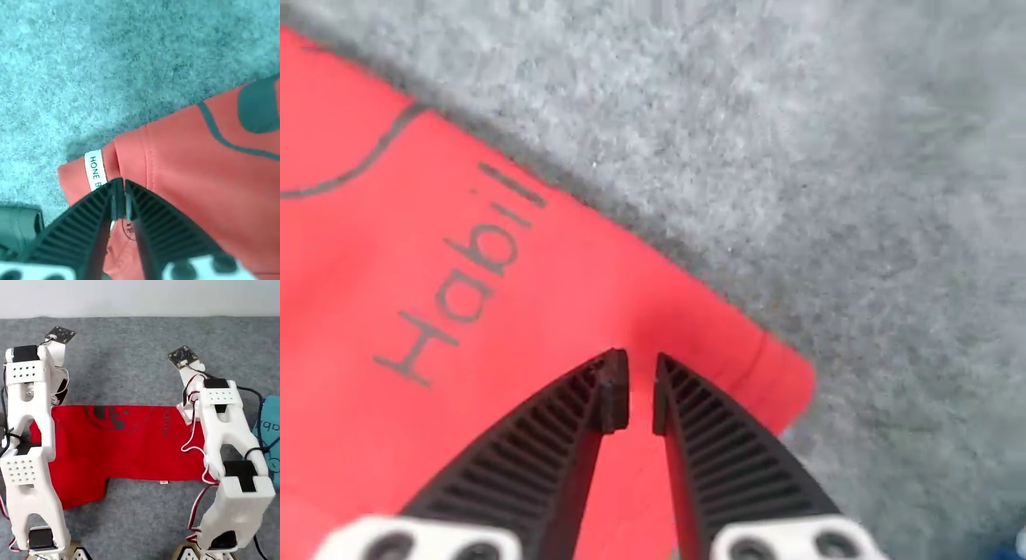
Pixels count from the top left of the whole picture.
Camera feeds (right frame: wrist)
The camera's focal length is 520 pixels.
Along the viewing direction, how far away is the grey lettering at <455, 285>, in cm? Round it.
Estimated at 13 centimetres.

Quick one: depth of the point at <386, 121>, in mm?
The depth is 124 millimetres.

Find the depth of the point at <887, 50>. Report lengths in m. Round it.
Roughly 0.14 metres from the viewpoint.

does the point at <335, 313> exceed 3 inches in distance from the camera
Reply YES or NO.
YES

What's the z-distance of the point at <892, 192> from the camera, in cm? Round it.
That's 15 centimetres.

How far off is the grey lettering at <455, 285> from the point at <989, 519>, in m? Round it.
I get 0.18 metres.

